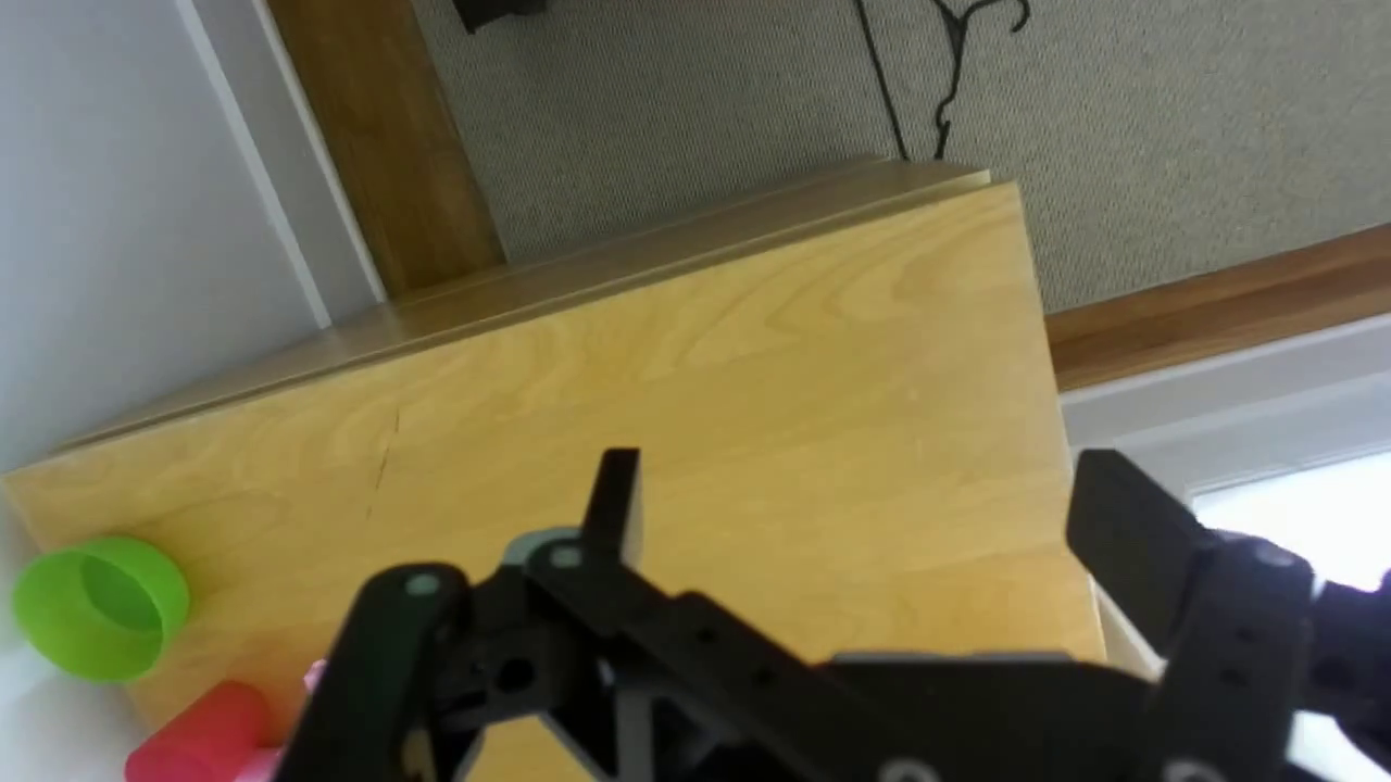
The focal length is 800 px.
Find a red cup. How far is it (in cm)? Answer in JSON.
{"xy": [200, 751], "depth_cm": 60.9}
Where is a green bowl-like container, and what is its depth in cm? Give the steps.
Pixel: (99, 598)
Edge pixels: (54, 664), (143, 542)
Apparent size = √((143 − 54)² + (664 − 542)²) = 151 px
Actual size ≈ 12.4 cm
Distance from the camera = focal length × actual size / apparent size = 800 × 12.4 / 151 = 65.7 cm
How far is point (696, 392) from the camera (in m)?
0.572
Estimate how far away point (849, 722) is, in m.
0.075
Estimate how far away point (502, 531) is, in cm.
62.0
